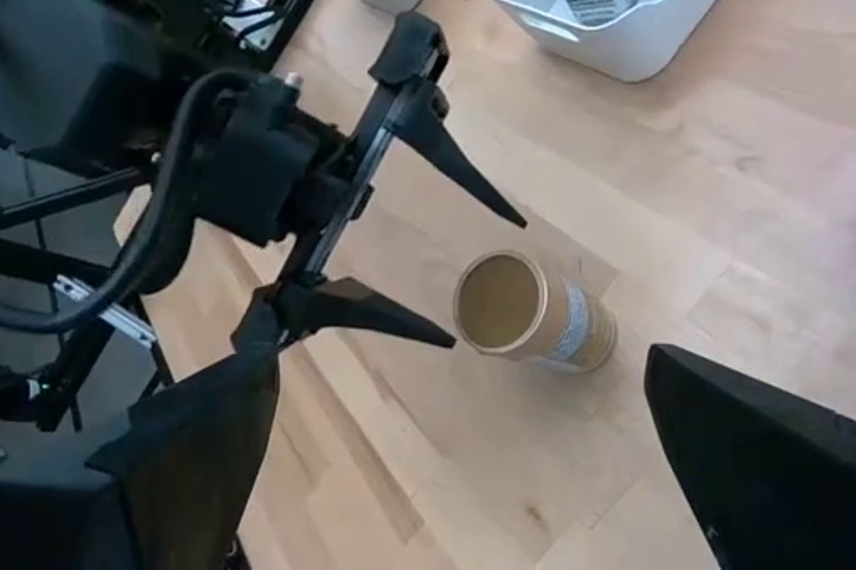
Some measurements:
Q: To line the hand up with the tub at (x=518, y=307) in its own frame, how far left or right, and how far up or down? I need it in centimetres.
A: Shift 4.6 cm right and 6.6 cm down.
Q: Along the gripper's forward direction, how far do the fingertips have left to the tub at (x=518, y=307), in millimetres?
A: 171 mm along the approach axis.
